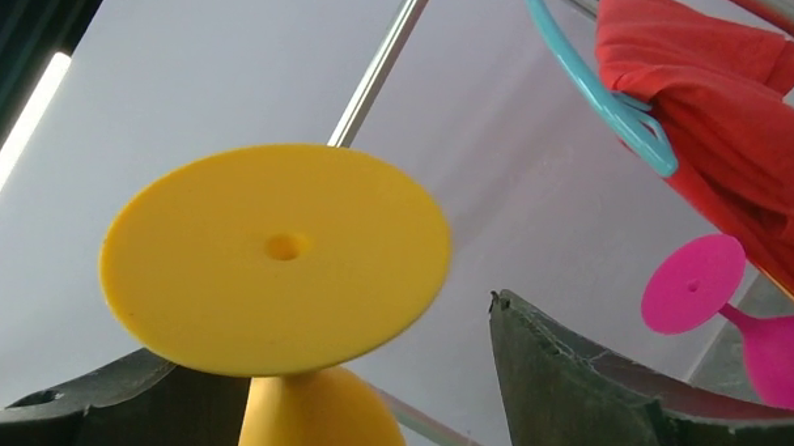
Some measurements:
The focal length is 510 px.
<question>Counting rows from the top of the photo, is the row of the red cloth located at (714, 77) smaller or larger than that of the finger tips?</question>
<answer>Smaller.</answer>
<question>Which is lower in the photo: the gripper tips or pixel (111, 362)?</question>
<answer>Pixel (111, 362).</answer>
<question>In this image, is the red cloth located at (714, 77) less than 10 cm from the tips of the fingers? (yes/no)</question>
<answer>No.</answer>
